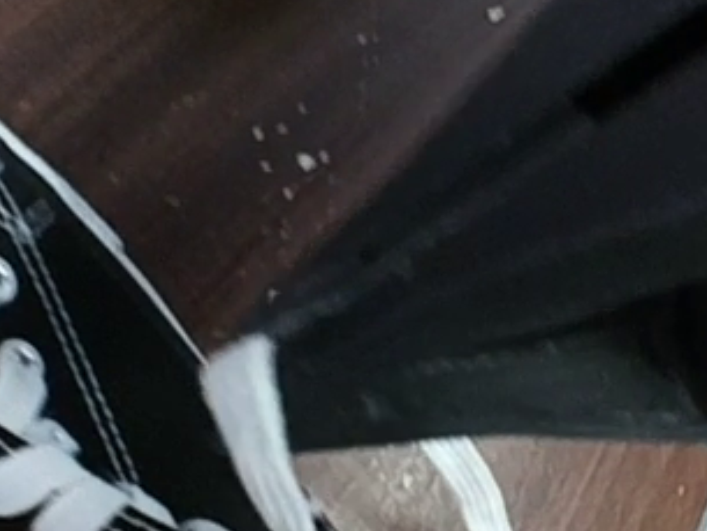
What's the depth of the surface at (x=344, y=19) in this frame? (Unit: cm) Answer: About 24 centimetres from the camera.
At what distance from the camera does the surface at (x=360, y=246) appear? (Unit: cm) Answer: I'd estimate 9 centimetres.
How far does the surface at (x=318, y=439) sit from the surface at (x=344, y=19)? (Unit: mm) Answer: ~170 millimetres
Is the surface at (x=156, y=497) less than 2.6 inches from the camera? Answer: no
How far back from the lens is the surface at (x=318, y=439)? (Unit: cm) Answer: About 10 centimetres.
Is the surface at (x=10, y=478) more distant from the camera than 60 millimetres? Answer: yes
